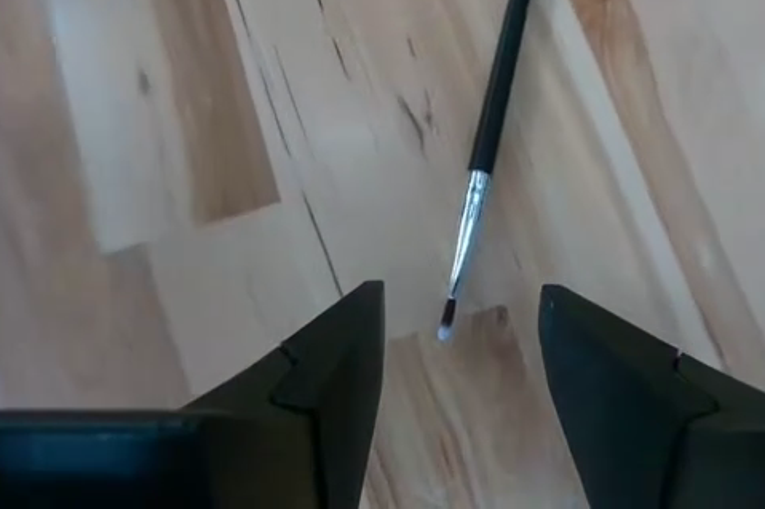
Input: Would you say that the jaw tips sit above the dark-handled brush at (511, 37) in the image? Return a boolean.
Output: False.
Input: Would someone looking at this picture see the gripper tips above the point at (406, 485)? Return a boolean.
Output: True.
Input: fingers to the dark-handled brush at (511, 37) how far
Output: 7.3 cm.
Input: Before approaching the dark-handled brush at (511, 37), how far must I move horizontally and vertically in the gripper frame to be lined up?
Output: 1.4 cm right and 5.6 cm up.
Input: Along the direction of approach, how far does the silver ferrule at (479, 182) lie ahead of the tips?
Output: 2.6 cm.
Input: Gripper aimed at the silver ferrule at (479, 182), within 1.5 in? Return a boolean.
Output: True
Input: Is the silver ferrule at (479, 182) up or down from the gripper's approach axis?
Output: Up.
